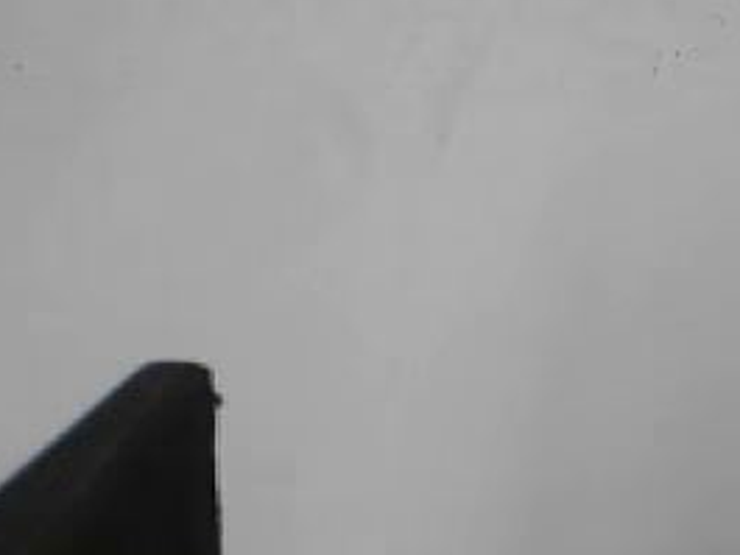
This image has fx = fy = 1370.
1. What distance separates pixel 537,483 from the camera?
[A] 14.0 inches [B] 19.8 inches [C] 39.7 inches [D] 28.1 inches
A
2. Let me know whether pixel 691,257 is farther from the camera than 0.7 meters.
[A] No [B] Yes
A
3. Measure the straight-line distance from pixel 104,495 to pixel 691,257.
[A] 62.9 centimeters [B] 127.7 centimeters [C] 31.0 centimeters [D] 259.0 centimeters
C
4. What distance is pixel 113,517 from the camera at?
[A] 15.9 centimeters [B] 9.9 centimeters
B
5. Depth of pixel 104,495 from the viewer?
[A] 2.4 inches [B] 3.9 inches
B
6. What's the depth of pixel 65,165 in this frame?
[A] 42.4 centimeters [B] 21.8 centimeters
A
